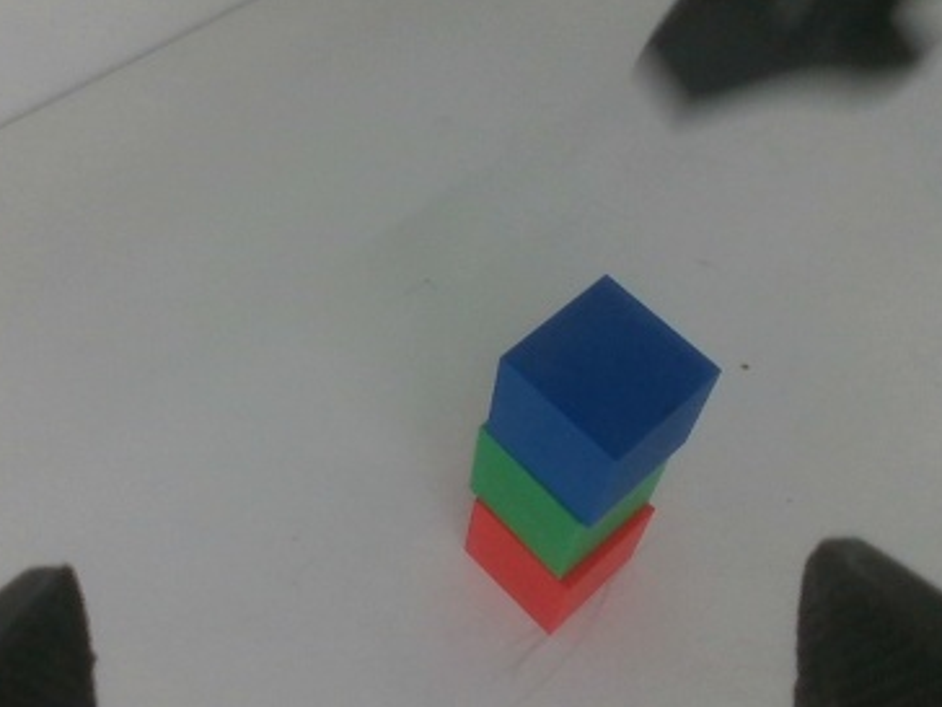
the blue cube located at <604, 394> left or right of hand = right
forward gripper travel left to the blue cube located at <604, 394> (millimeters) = 229
